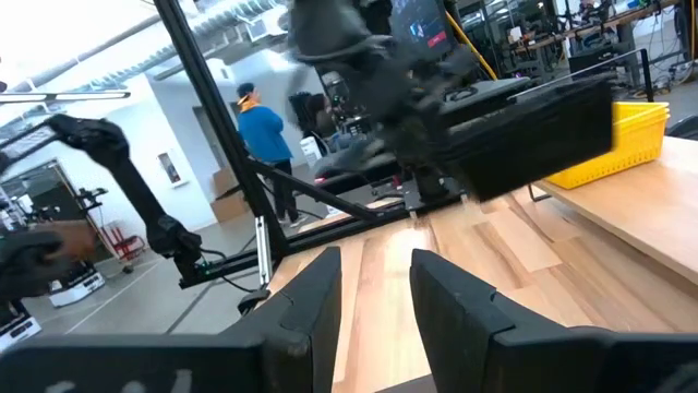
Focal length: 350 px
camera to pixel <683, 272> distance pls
0.291 metres.
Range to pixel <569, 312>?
0.346 metres.
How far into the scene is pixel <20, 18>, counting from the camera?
3.618 metres.
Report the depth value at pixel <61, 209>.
4.342 metres.
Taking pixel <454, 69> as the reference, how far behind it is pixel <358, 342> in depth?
0.057 metres.
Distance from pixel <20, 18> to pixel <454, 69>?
5.059 metres.
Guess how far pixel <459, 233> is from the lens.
0.592 metres.
